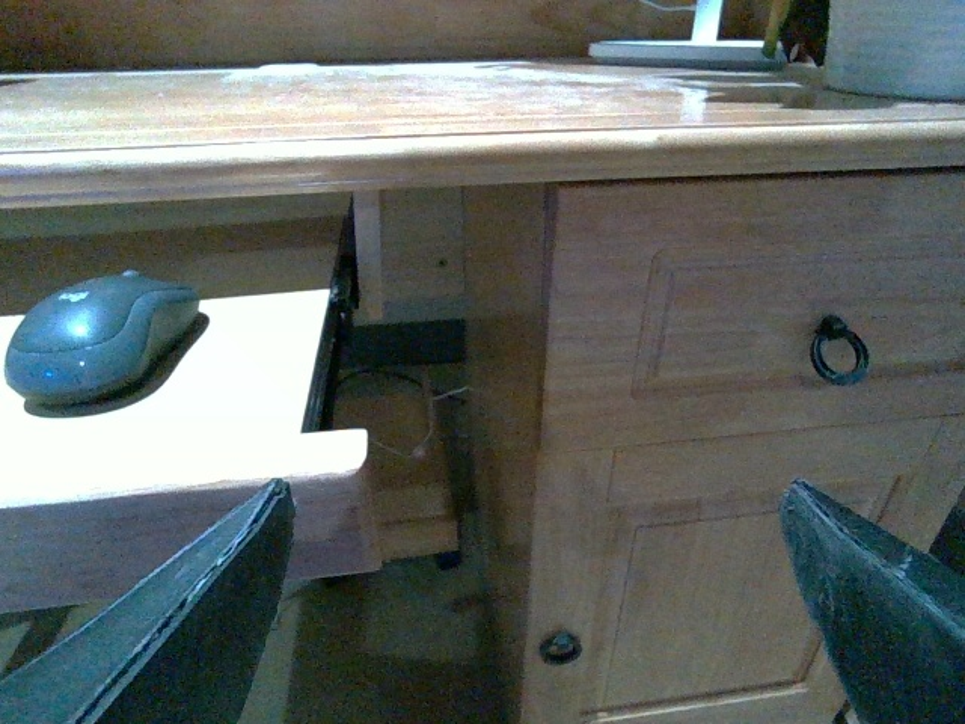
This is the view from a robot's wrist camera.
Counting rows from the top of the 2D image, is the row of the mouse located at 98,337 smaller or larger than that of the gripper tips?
smaller
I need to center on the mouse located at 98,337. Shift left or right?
left
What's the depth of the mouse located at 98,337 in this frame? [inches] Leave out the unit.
9.5
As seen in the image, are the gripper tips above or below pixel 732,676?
above
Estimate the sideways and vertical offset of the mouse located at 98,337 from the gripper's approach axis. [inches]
6.5 to the left, 1.6 down
